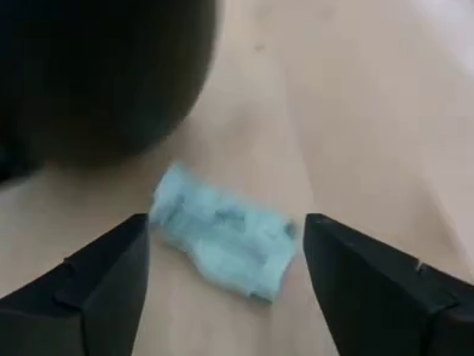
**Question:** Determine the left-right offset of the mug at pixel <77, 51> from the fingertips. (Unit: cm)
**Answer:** left 4cm

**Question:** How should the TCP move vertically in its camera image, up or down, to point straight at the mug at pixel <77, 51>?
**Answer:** up

